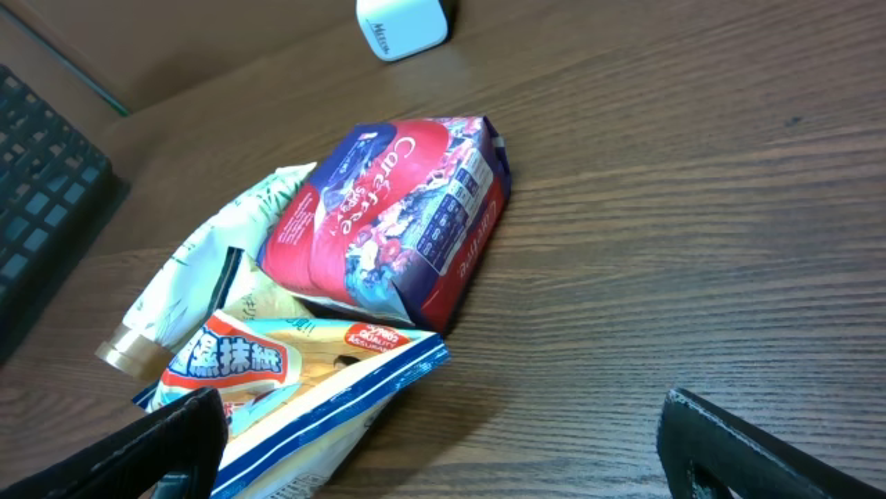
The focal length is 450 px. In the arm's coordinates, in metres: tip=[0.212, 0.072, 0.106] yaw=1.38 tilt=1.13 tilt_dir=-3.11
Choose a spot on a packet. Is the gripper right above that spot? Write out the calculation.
Packet: pixel (377, 241)
Going straight down, the gripper lands at: (563, 497)
Error right in the picture ≈ -0.067 m
Error up in the picture ≈ 0.113 m
Picture right, in the arm's axes = (cos(yaw), sin(yaw)) = (cos(1.38), sin(1.38)) = (0.190, 0.982)
Picture up, in the arm's axes = (-sin(yaw), cos(yaw)) = (-0.982, 0.190)
Move = error right × picture right + error up × picture up = -0.067 × (0.190, 0.982) + 0.113 × (-0.982, 0.190) = (-0.124, -0.044) m
Goal = tip + move = (0.212, 0.072) + (-0.124, -0.044) = (0.088, 0.028) m
Length of the move = √((-0.124)² + (-0.044)²) = 0.132 m
Lined up (within 0.02 m)? 0.132 ≥ 0.02, so no
